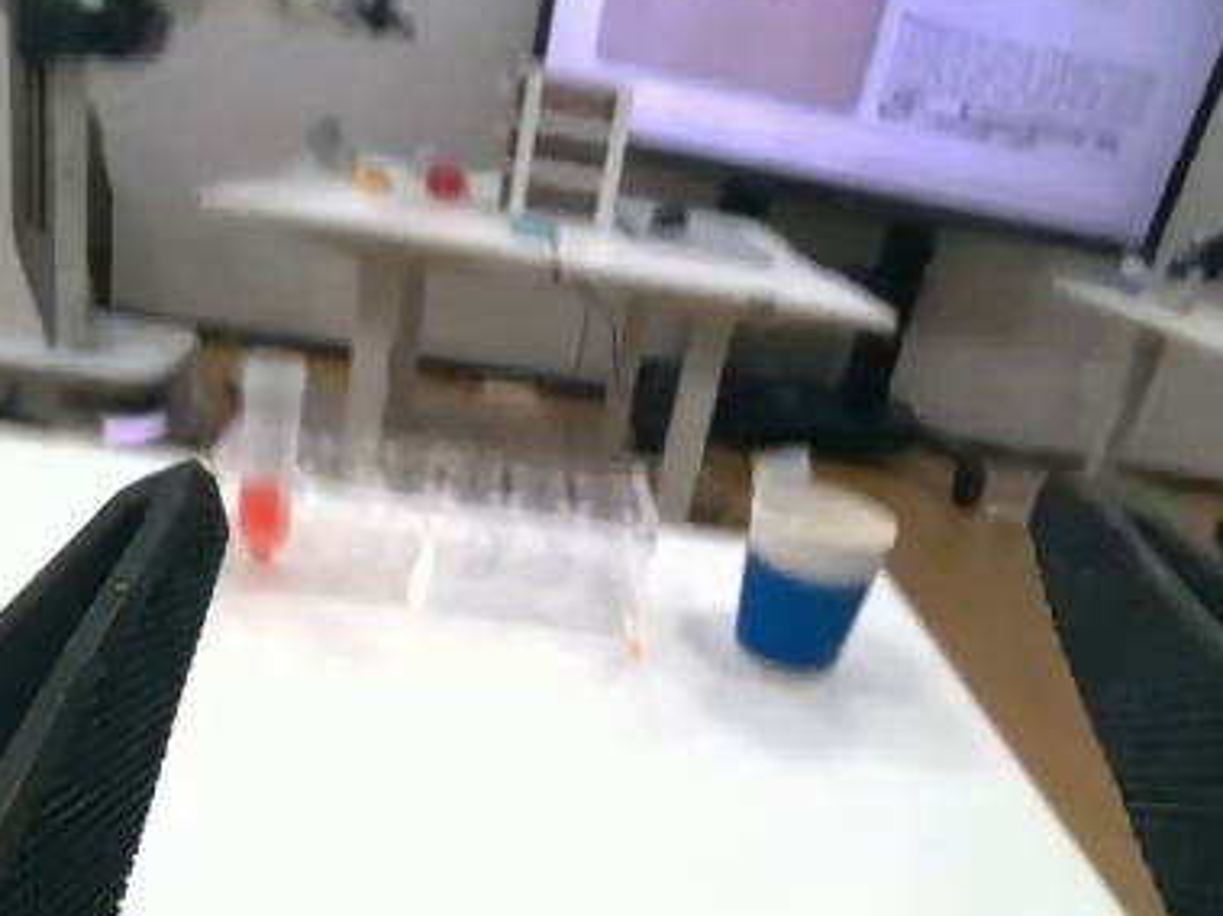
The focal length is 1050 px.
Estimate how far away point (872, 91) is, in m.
2.923
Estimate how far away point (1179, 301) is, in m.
2.720
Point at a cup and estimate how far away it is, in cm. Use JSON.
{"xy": [821, 540], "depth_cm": 53.6}
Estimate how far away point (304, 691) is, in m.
0.499
